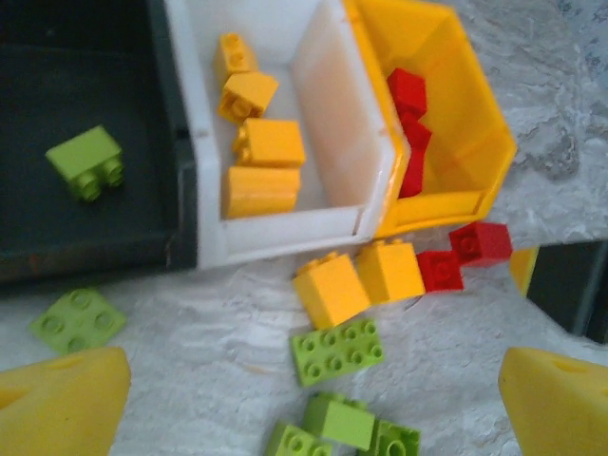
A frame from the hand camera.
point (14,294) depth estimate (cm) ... 17
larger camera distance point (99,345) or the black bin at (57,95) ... black bin at (57,95)
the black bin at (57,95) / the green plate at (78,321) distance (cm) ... 15
